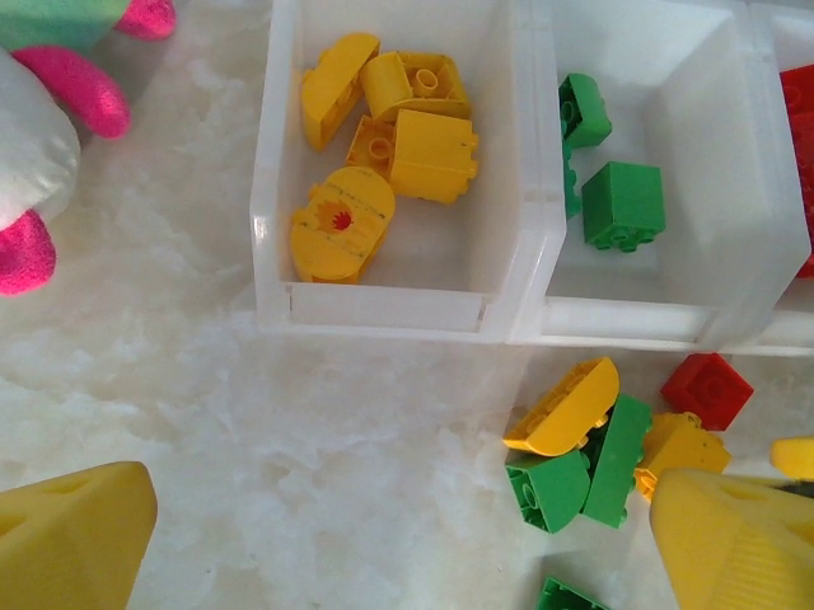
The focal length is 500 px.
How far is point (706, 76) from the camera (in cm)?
27.3
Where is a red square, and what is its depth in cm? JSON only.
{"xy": [705, 386], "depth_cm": 27.1}
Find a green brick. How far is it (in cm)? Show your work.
Pixel: (623, 197)
Endpoints: (621, 162), (626, 251)
Size in the image = √((626 - 621)² + (251 - 162)²) = 89 px
Physical size ≈ 5.1 cm
Depth = focal length · physical size / size in the image = 500 · 5.1 / 89 = 28.7 cm
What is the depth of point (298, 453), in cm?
25.3
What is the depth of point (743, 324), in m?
0.26
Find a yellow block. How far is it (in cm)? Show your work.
Pixel: (557, 425)
Endpoints: (549, 394), (588, 431)
Size in the image = √((588 - 549)² + (431 - 394)²) = 54 px
Physical size ≈ 2.6 cm
Depth = focal length · physical size / size in the image = 500 · 2.6 / 54 = 24.1 cm
